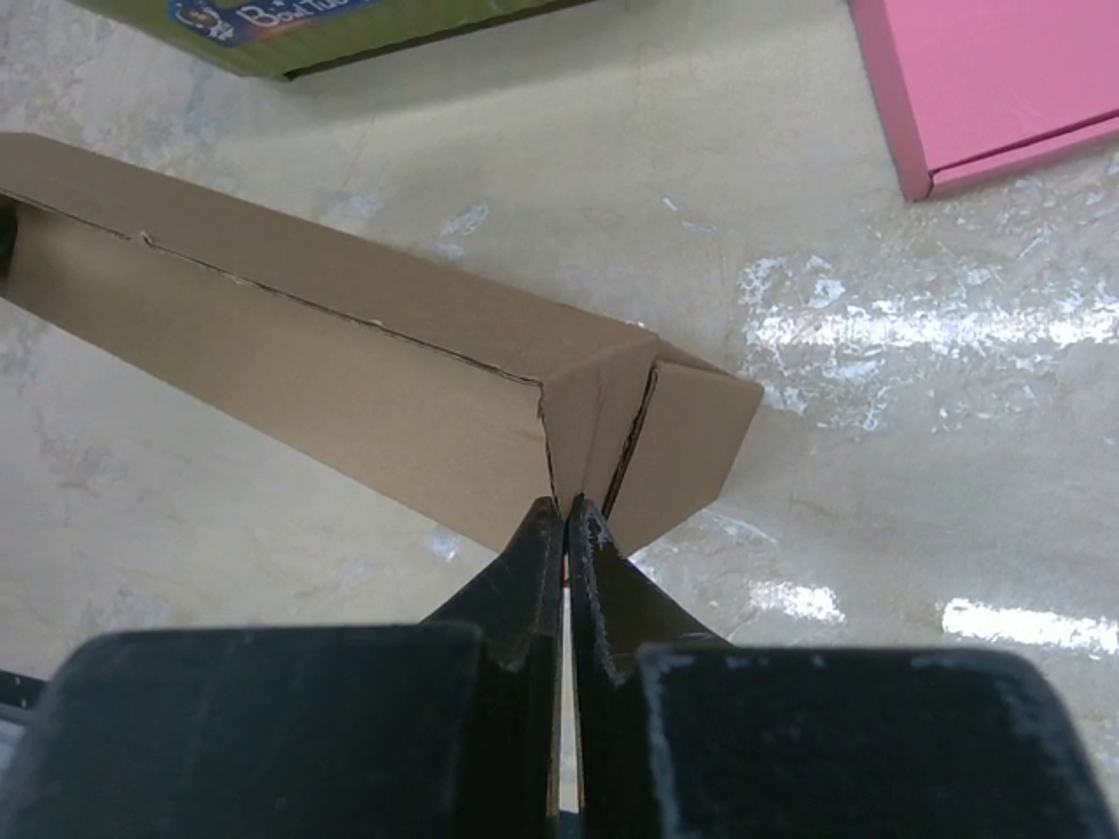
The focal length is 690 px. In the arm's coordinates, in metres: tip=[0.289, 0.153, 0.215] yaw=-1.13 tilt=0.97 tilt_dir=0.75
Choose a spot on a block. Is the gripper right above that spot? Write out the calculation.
Block: at (999, 79)
Going straight down, the gripper lands at: (646, 497)
Offset right in the image ≈ 0.107 m
Offset up in the image ≈ 0.157 m
Image right, in the arm's axes = (cos(yaw), sin(yaw)) = (cos(-1.13), sin(-1.13)) = (0.427, -0.904)
Image up, in the arm's axes = (-sin(yaw), cos(yaw)) = (0.904, 0.427)
Move = offset right × image right + offset up × image up = 0.107 × (0.427, -0.904) + 0.157 × (0.904, 0.427) = (0.188, -0.030) m
Target = tip + move = (0.289, 0.153) + (0.188, -0.030) = (0.477, 0.123) m
Length of the move = √(0.188² + (-0.030)²) = 0.190 m
Lined up (within 0.02 m)? 0.190 ≥ 0.02, so no
